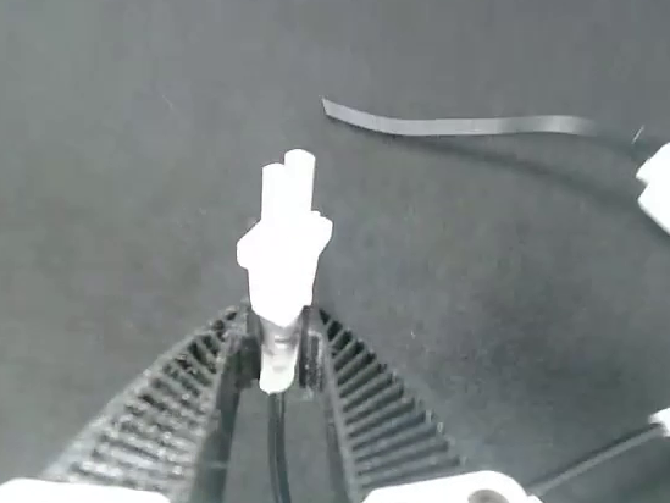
**By what amount is the spot at pixel column 439, row 39 deeper than the spot at pixel column 425, row 382, in millimetres?**
40 mm

**By what amount is the spot at pixel column 78, row 9 deeper than the spot at pixel column 159, row 213, in millimetres?**
43 mm

**By what amount is the spot at pixel column 571, row 121 deeper than the spot at pixel column 638, row 419, in millimetres?**
34 mm

**Estimate the camera's range to the spot at pixel column 465, row 275. (Unit: millimetres)**
217 mm

**How far is the spot at pixel column 78, row 9 away from the spot at pixel column 425, row 382, in millimetres?**
257 mm

